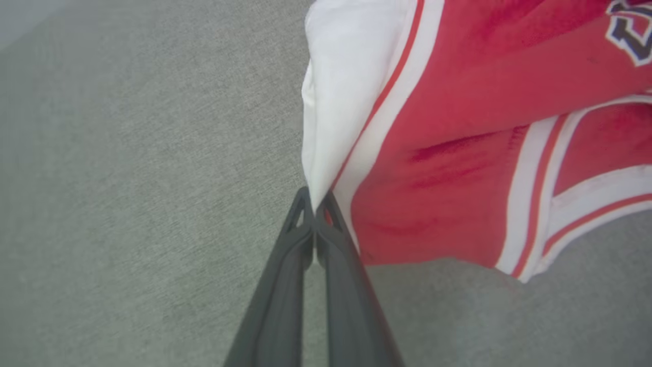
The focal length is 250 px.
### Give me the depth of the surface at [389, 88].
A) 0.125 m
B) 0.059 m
A

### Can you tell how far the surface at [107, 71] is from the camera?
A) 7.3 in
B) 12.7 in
A

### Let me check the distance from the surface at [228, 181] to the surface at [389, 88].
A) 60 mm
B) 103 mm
B

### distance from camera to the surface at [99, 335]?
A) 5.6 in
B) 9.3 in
A

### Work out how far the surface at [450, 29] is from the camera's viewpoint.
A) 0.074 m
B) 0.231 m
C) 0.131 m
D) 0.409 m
C

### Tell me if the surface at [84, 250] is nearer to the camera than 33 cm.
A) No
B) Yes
B

